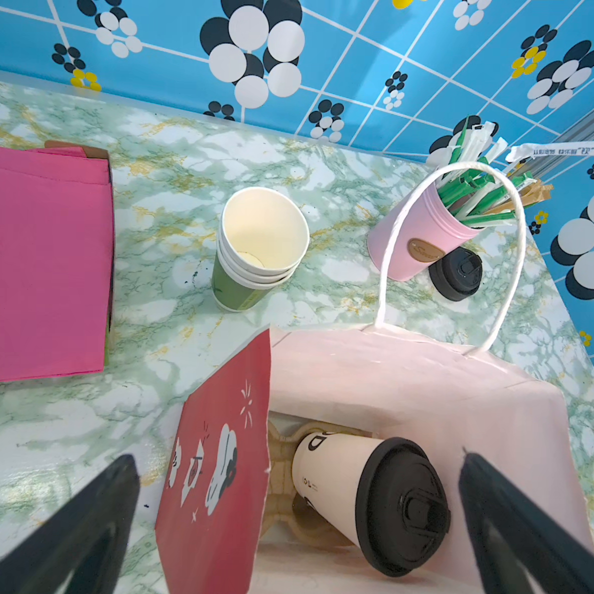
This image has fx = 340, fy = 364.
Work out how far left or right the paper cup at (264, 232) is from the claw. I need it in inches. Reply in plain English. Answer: The TCP must translate sideways to align with the paper cup at (264, 232), by 1.2 in to the left.
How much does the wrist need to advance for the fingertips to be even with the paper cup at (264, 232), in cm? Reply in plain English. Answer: For the fingertips to be even with the paper cup at (264, 232), the arm must advance 29.1 cm.
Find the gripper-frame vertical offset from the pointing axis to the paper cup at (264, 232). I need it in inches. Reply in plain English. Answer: For the arm to point straight at the paper cup at (264, 232), its up/down shift in the gripper's frame is 1.3 in down.
